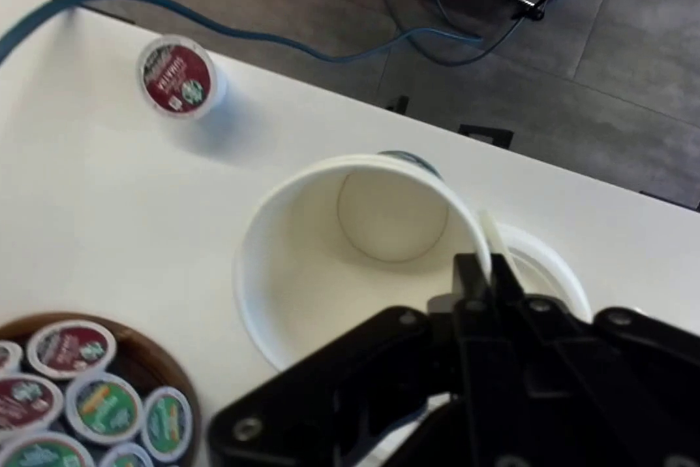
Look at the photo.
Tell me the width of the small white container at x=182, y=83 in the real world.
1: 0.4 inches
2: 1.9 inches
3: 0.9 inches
2: 1.9 inches
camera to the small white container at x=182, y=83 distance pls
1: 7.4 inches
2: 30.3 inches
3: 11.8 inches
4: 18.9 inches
3: 11.8 inches
